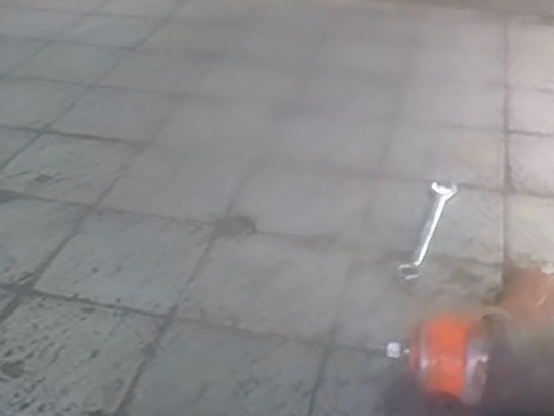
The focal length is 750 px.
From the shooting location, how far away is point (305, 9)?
147.1cm

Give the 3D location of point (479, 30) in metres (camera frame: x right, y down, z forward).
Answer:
(0.374, -0.328, 1.381)

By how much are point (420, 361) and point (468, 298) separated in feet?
0.524

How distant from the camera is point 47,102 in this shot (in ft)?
3.653

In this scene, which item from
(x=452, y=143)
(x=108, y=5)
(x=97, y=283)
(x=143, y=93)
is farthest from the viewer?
(x=108, y=5)

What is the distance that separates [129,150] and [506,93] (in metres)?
0.567

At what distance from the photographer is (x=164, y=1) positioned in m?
1.521

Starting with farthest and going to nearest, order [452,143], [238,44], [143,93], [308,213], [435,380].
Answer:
[238,44] > [143,93] > [452,143] > [308,213] > [435,380]

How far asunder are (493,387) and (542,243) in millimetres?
278

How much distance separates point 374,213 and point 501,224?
0.141 meters

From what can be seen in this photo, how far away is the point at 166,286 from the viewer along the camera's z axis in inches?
29.55

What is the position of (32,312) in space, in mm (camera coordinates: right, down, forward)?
(-237, 101, 720)

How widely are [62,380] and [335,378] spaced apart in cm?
23.6

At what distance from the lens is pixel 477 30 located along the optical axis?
4.533 feet

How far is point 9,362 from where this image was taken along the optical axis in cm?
66.4

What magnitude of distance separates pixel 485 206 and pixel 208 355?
38.6 cm

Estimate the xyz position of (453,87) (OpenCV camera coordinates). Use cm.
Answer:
(27.1, -18.5, 115.1)

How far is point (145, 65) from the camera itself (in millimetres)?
1248

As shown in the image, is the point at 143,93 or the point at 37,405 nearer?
the point at 37,405

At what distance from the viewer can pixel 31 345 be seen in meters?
0.681

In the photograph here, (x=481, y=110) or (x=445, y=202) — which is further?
(x=481, y=110)

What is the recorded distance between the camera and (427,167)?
93.7 cm

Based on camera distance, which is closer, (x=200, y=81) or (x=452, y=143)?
(x=452, y=143)
